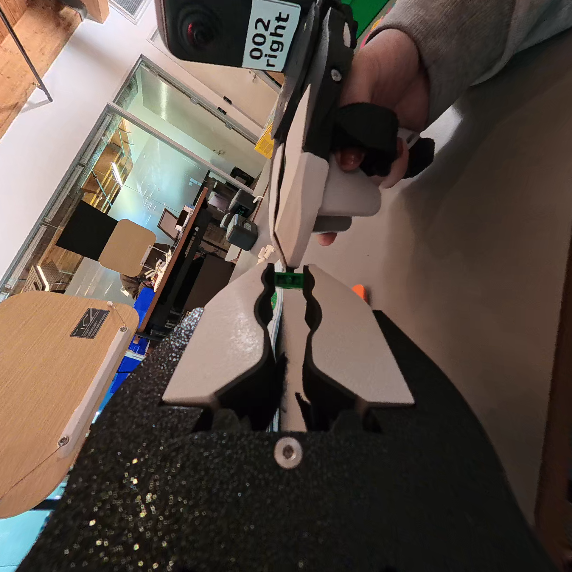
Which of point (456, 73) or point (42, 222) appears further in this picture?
point (42, 222)

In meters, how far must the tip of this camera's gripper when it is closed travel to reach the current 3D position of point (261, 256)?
0.314

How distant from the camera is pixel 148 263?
174.4 centimetres

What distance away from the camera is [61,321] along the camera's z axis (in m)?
0.463

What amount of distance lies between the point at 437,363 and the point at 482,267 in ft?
0.190

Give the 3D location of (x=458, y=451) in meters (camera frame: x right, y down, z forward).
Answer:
(0.039, 0.037, 0.054)

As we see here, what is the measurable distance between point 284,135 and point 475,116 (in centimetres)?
14.0

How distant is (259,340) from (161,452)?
3.9cm

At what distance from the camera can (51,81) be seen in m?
3.073

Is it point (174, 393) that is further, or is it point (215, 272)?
point (215, 272)

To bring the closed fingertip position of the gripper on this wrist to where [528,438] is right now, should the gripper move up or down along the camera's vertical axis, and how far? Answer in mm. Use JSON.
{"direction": "down", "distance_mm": 69}

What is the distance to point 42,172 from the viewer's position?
302.7 cm

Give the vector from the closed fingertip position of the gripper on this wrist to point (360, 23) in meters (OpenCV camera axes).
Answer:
(0.146, -0.507, 0.328)

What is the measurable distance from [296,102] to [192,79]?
17.012 feet

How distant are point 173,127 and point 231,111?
1.055 m

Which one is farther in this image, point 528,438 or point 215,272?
point 215,272

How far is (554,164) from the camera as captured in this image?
0.121 metres

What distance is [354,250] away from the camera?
23.1cm

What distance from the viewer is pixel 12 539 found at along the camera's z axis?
261.0 centimetres

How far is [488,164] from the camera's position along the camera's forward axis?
0.495 ft

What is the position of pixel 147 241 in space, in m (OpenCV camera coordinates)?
(-0.951, -0.306, 1.649)

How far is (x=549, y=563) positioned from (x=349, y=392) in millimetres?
40

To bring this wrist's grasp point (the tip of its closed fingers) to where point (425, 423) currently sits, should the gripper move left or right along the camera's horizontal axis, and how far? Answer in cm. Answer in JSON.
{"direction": "right", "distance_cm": 3.3}

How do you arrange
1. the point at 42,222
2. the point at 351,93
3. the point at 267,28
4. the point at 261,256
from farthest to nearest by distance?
the point at 42,222 > the point at 261,256 > the point at 267,28 > the point at 351,93

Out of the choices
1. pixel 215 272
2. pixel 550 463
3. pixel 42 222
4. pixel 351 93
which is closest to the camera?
pixel 550 463

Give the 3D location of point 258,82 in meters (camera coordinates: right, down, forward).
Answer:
(-0.516, -3.806, 4.492)

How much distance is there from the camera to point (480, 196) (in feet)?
0.482
